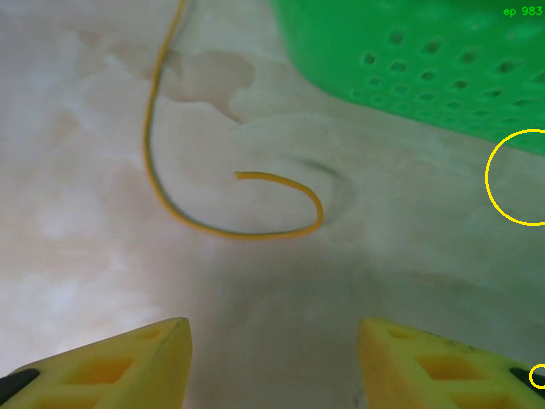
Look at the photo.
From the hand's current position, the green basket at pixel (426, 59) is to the right.
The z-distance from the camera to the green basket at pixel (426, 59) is 8cm.
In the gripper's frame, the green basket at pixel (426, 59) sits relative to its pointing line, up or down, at 7cm up.
